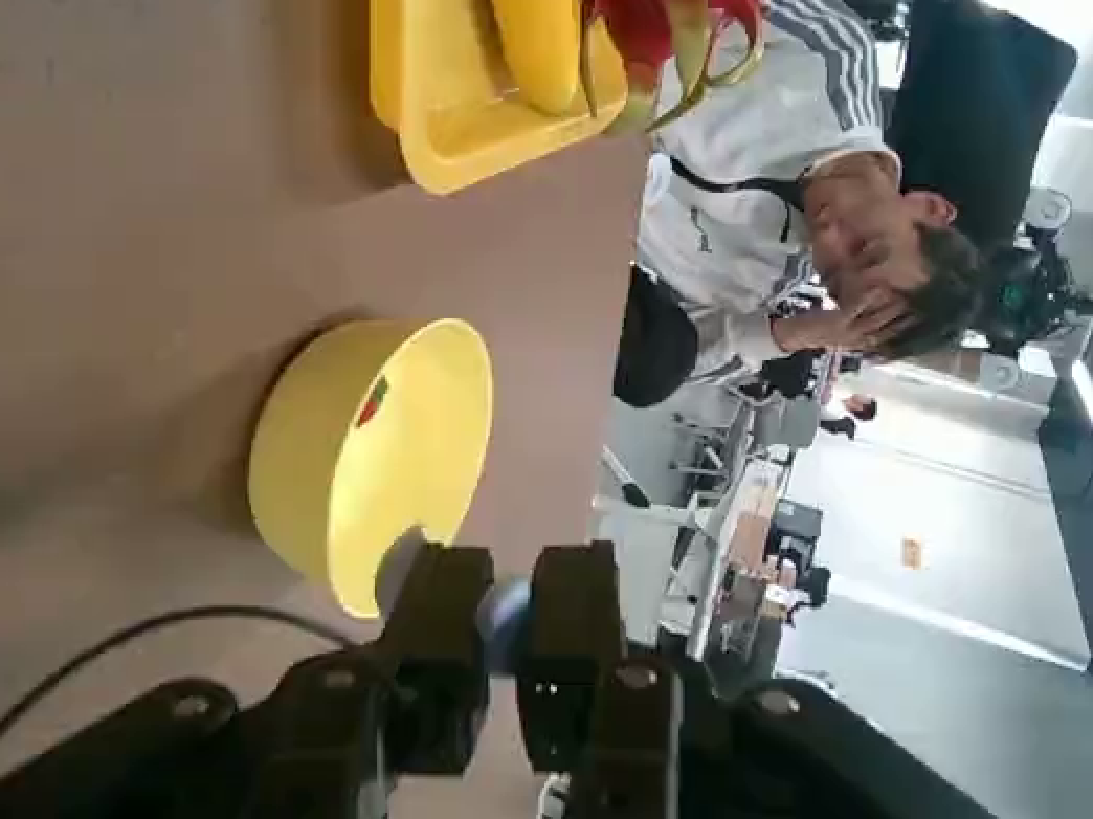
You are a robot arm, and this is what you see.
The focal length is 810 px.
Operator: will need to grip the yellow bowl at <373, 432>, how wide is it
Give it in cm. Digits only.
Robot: 11.1
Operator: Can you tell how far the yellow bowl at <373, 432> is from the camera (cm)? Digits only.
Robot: 35.6
